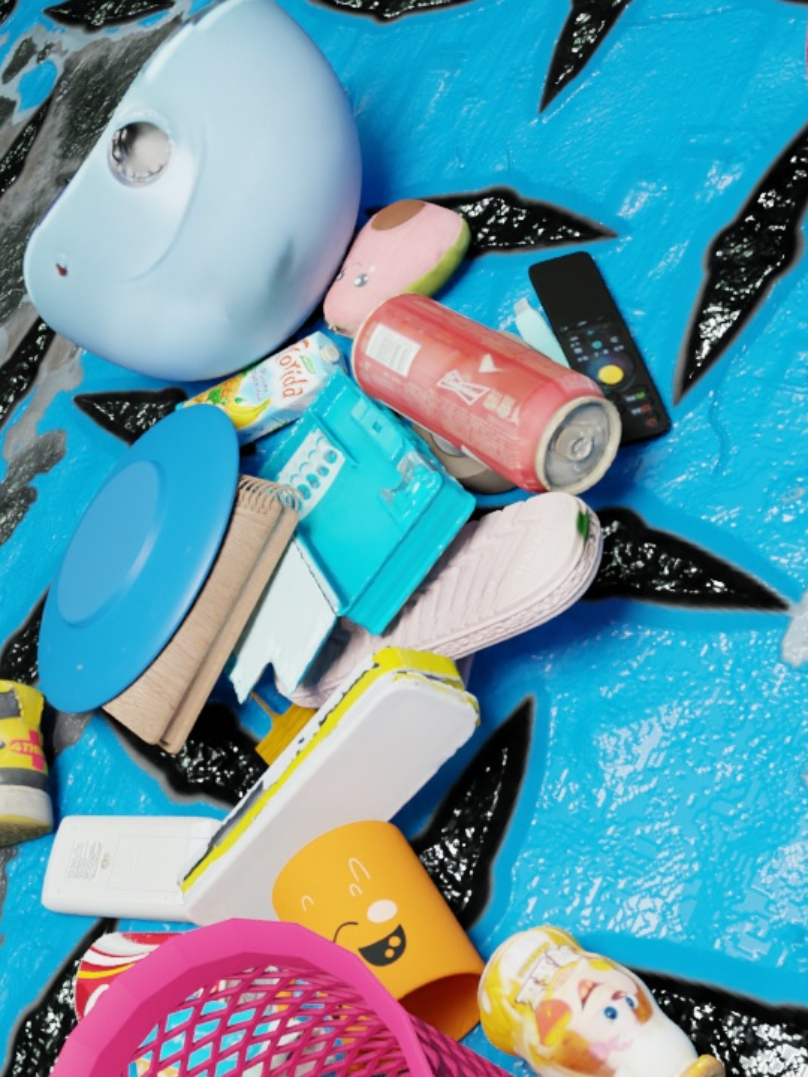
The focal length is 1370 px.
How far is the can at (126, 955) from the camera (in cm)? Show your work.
Edges: (77, 1017), (179, 933)
Real size across the line of sight ≈ 7.2 cm
Size in pixels = √((179 - 77)² + (1017 - 933)²) = 132 px
Distance = focal length · real size / size in pixels = 1370 · 7.2 / 132 = 74.7 cm
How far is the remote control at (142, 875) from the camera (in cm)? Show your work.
Edges: (52, 841), (204, 851)
Real size across the line of sight ≈ 9.2 cm
Size in pixels = √((204 - 52)² + (851 - 841)²) = 152 px
Distance = focal length · real size / size in pixels = 1370 · 9.2 / 152 = 82.9 cm
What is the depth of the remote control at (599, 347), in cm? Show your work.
Edges: (553, 258), (645, 440)
Real size across the line of sight ≈ 12.1 cm
Size in pixels = √((645 - 553)² + (440 - 258)²) = 204 px
Distance = focal length · real size / size in pixels = 1370 · 12.1 / 204 = 81.3 cm
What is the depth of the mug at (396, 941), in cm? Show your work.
Edges: (276, 878), (478, 1024)
Real size across the line of sight ≈ 12.5 cm
Size in pixels = √((478 - 276)² + (1024 - 878)²) = 249 px
Distance = focal length · real size / size in pixels = 1370 · 12.5 / 249 = 68.8 cm
